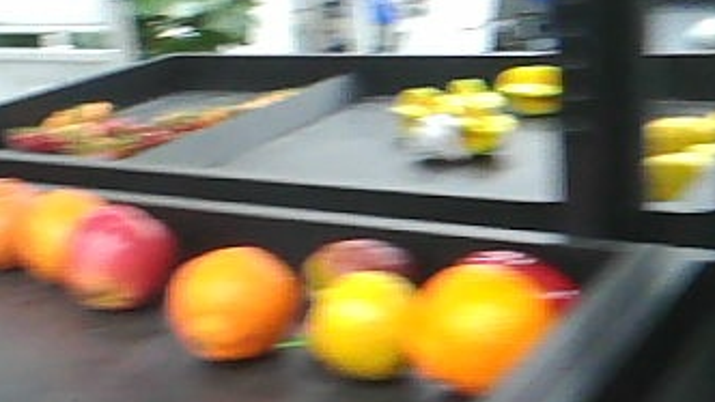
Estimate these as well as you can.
What's the grasp width for the dark red apple at (x=121, y=252), in mm? Tell me briefly.
=> The real width of the dark red apple at (x=121, y=252) is roughly 94 mm.
